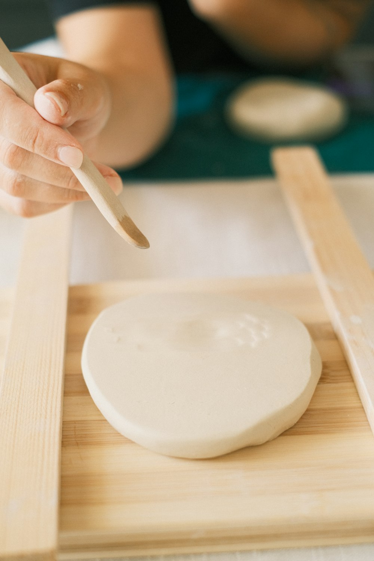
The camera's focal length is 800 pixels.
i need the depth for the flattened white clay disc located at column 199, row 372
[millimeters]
450
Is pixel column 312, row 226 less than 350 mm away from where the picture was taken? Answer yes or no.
no
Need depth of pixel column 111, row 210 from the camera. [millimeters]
439
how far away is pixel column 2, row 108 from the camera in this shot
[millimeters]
438
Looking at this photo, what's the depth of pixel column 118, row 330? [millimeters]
480
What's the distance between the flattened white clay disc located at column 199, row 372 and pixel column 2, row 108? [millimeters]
183
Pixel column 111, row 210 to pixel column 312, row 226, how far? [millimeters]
196
